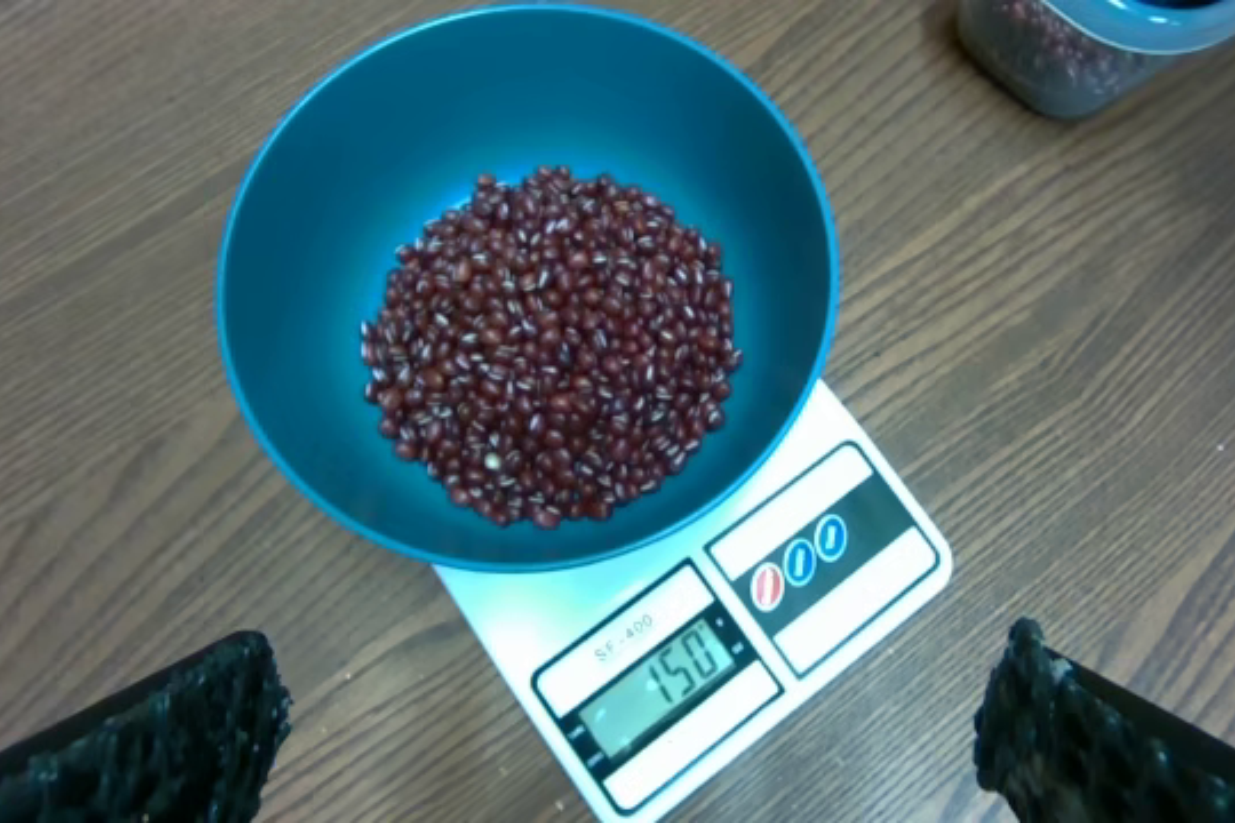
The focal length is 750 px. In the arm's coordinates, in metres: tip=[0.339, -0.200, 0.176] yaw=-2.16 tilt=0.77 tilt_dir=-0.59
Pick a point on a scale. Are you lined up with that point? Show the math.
Scale: at (659, 648)
Where the gripper would land if it went straight down: (638, 663)
Error right in the image ~ 0.007 m
Error up in the image ~ 0.004 m
Image right, in the arm's axes = (cos(yaw), sin(yaw)) = (cos(-2.16), sin(-2.16)) = (-0.556, -0.831)
Image up, in the arm's axes = (-sin(yaw), cos(yaw)) = (0.831, -0.556)
Move = error right * image right + error up * image up = 0.007 * (-0.556, -0.831) + 0.004 * (0.831, -0.556) = (-0.001, -0.008) m
Target = tip + move = (0.339, -0.200) + (-0.001, -0.008) = (0.338, -0.208) m
Length of the move = sqrt((-0.001)**2 + (-0.008)**2) = 0.008 m
Lined up (within 0.02 m)? 0.008 < 0.02, so yes
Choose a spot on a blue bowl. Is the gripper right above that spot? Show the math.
Blue bowl: at (508, 90)
Where the gripper would land if it went straight down: (638, 663)
Error right in the image ~ -0.046 m
Error up in the image ~ 0.180 m
Image right, in the arm's axes = (cos(yaw), sin(yaw)) = (cos(-2.16), sin(-2.16)) = (-0.556, -0.831)
Image up, in the arm's axes = (-sin(yaw), cos(yaw)) = (0.831, -0.556)
Move = error right * image right + error up * image up = -0.046 * (-0.556, -0.831) + 0.180 * (0.831, -0.556) = (0.175, -0.062) m
Target = tip + move = (0.339, -0.200) + (0.175, -0.062) = (0.514, -0.262) m
Length of the move = sqrt(0.175**2 + (-0.062)**2) = 0.186 m
Lined up (within 0.02 m)? 0.186 >= 0.02, so no
